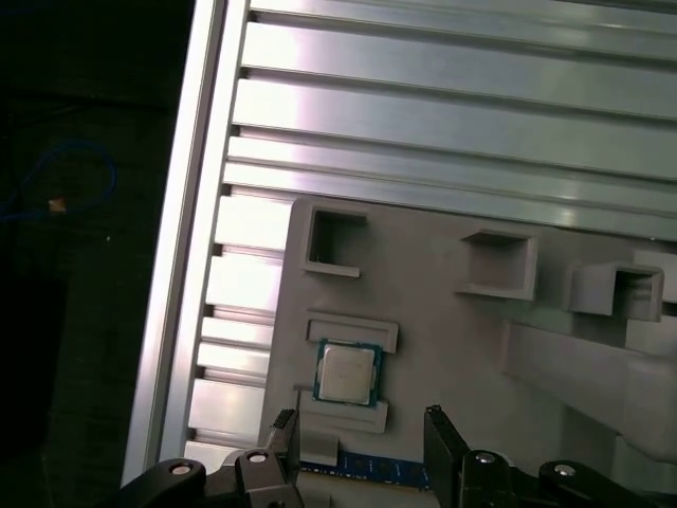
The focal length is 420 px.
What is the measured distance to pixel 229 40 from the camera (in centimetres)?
28.1

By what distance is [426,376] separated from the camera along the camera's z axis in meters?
0.26

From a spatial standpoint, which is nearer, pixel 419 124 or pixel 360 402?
pixel 360 402

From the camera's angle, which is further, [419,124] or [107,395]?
[107,395]

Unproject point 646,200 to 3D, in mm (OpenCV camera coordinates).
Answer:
(201, -38, 270)

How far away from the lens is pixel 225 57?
0.919ft

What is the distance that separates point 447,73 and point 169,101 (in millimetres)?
1094

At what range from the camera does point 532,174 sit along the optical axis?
0.27 m

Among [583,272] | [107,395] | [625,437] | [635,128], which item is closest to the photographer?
[625,437]

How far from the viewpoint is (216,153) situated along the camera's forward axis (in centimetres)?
27.6

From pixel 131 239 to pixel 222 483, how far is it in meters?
1.20

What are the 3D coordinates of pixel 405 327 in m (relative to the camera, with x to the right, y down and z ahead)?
(0.041, 0.043, 0.261)

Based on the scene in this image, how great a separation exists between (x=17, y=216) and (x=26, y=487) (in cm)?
74.0

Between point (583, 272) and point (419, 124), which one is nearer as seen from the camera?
point (583, 272)

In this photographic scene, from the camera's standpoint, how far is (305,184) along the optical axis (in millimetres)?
275

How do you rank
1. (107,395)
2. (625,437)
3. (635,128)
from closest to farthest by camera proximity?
1. (625,437)
2. (635,128)
3. (107,395)

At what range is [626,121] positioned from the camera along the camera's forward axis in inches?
10.76

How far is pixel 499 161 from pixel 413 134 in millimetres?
60

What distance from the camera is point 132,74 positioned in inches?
46.22

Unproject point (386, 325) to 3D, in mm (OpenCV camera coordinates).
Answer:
(28, 40, 251)

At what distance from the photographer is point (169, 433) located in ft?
0.88

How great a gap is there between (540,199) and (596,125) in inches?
2.47

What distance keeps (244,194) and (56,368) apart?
1175mm
